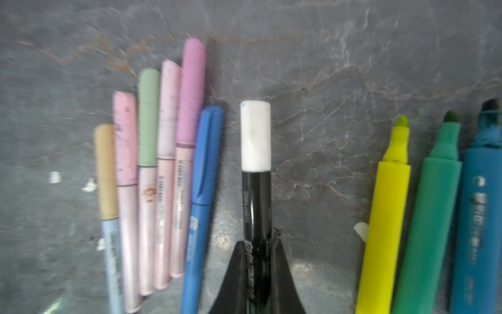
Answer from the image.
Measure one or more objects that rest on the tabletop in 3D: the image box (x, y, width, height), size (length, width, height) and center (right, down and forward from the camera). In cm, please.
pink pen: [170, 38, 36, 240], [13.5, 1.3, 1.7], [-3.9, 0.3, 11.4] cm

